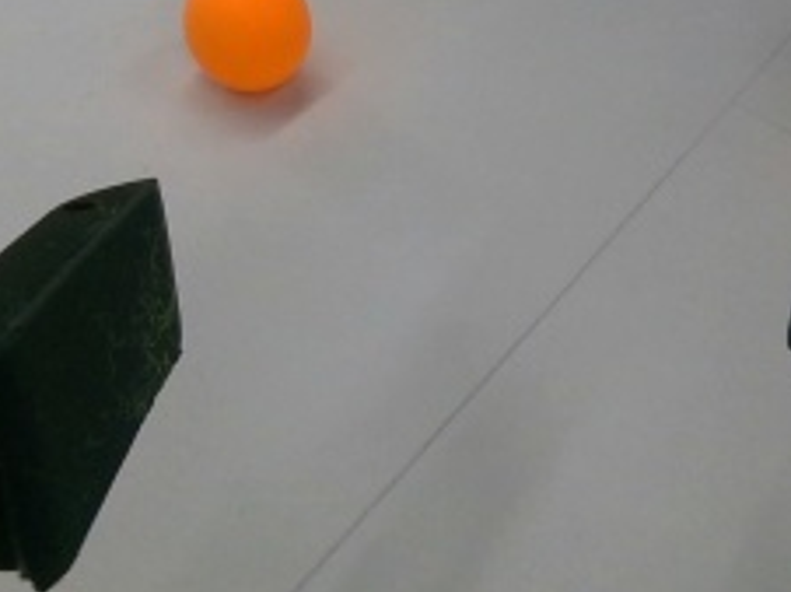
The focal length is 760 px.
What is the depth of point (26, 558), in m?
0.07
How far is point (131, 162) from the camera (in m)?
0.23
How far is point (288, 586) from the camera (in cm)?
16.2
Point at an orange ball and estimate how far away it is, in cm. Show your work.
Position in the image: (250, 26)
Endpoints: (183, 24), (309, 24)
Apparent size = 309 - 183 = 126 px
True size ≈ 3.8 cm
Distance = focal length * true size / apparent size = 760 * 3.8 / 126 = 22.9 cm
